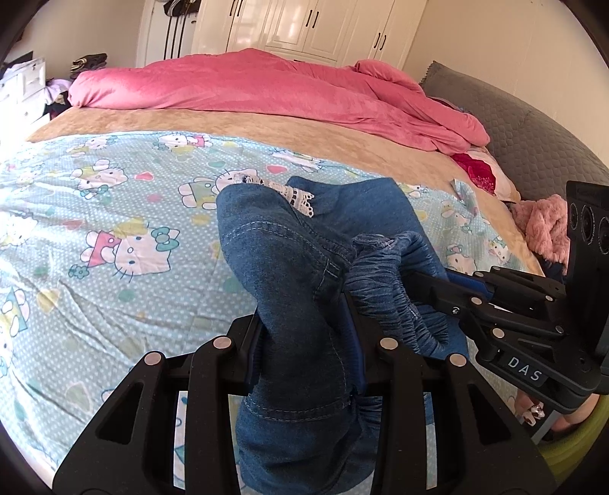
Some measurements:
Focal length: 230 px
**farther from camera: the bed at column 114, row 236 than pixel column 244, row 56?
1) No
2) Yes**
1)

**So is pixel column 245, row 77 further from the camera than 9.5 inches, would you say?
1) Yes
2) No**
1)

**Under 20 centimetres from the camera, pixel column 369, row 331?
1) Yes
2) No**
1)

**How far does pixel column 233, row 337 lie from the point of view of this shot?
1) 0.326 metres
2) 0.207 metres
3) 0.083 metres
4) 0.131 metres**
3)

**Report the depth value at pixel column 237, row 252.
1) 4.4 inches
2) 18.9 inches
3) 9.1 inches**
1)

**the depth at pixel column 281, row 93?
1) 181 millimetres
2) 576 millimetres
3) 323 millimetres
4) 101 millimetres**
2)

